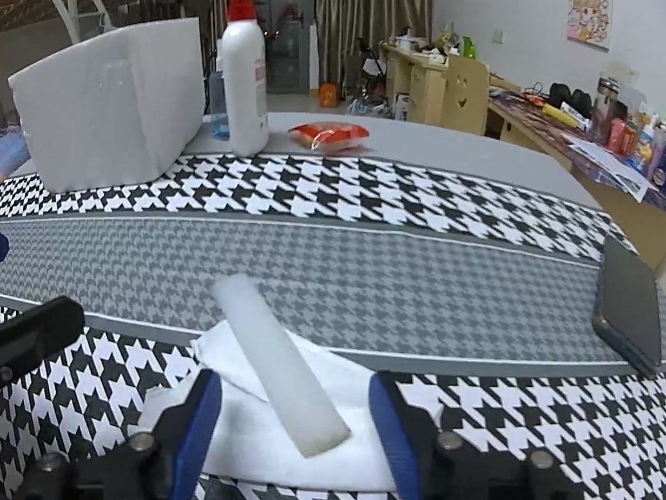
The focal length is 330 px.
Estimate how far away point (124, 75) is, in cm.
21.1
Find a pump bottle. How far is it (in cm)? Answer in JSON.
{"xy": [244, 79], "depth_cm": 26.5}
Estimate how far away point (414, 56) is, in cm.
155.5
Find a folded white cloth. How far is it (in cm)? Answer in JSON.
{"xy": [235, 410], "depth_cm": 13.6}
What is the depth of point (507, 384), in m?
0.142
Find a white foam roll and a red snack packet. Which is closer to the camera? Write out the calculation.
White foam roll: pixel (278, 367), depth ≈ 14.2 cm
Red snack packet: pixel (329, 135), depth ≈ 30.8 cm
Compare the depths: 14.2 < 30.8
Answer: white foam roll
